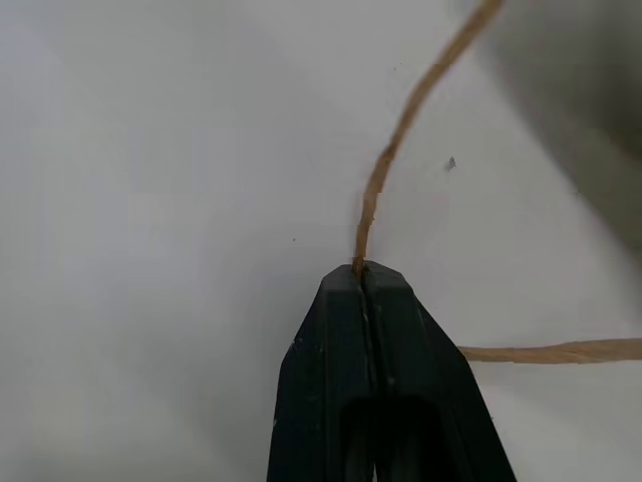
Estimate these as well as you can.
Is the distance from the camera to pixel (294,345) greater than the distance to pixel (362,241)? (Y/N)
N.
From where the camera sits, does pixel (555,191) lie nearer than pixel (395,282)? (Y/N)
N.
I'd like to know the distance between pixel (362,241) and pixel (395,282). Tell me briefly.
I'd say 2.6 cm.
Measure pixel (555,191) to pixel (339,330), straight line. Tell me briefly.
8.6 cm
